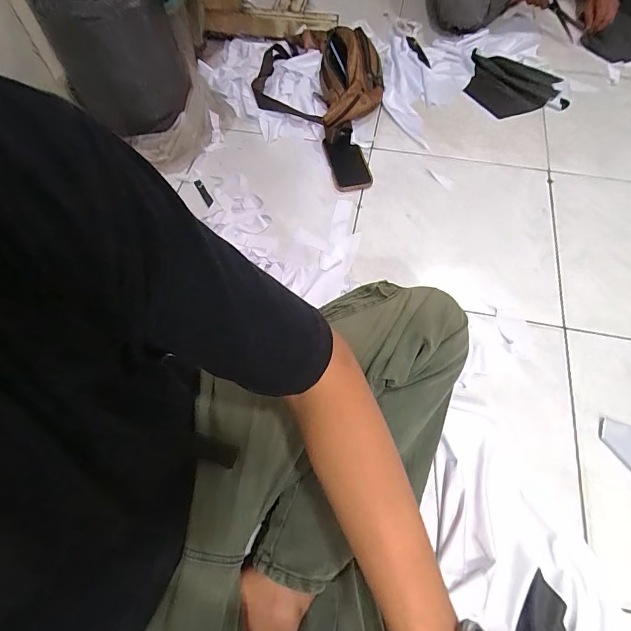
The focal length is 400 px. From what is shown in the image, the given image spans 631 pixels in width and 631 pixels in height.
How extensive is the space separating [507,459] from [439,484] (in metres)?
0.11

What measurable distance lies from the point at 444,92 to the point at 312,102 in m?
0.38

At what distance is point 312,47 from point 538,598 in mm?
1244

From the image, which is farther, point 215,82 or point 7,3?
point 215,82

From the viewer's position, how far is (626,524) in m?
0.55

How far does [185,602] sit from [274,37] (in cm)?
129.9

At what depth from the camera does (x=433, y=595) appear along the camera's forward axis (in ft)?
0.94

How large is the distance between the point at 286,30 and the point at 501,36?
60.8 centimetres

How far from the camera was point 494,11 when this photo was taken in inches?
44.44

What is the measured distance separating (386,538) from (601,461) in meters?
0.48

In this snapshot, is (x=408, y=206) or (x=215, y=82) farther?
(x=215, y=82)

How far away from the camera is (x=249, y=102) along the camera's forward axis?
40.13 inches

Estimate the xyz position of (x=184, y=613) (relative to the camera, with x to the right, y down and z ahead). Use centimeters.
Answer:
(-12.6, 28.6, 39.1)

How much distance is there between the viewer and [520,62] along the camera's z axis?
1.02 meters

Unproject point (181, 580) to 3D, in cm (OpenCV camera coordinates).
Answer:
(-13.4, 26.5, 40.7)

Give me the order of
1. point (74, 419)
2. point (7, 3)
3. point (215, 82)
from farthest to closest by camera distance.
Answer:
point (215, 82)
point (7, 3)
point (74, 419)

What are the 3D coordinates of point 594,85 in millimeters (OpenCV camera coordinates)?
(705, -582, 983)

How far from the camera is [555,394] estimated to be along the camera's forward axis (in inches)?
25.38

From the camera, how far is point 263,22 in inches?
43.82

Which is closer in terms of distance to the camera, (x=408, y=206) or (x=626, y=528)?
(x=626, y=528)

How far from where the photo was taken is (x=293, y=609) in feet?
1.50

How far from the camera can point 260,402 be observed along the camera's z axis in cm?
48.4

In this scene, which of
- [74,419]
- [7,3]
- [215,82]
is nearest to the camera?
[74,419]
